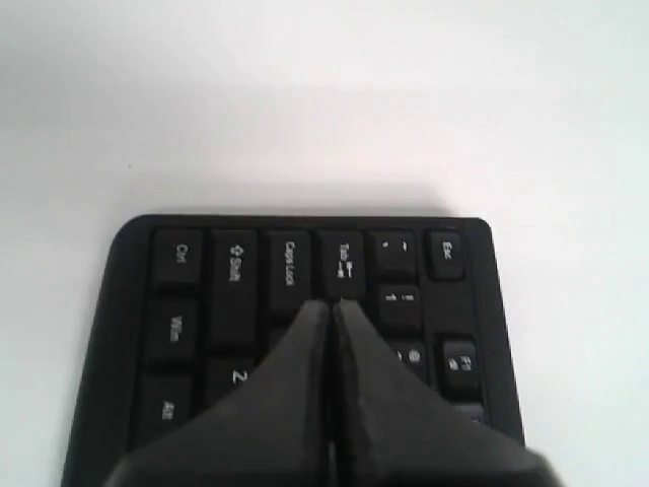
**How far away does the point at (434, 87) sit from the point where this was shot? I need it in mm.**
The estimated depth of the point at (434, 87) from the camera is 234 millimeters.

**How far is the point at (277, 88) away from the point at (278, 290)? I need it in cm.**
Between the point at (277, 88) and the point at (278, 290), the distance is 9.8 centimeters.

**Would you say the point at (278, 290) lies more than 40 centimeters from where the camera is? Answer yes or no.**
No

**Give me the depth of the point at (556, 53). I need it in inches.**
The distance from the camera to the point at (556, 53) is 9.7 inches.

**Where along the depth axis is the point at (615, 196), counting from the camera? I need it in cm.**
In camera coordinates, the point at (615, 196) has a depth of 21.9 centimeters.

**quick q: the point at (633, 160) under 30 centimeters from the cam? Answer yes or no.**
Yes

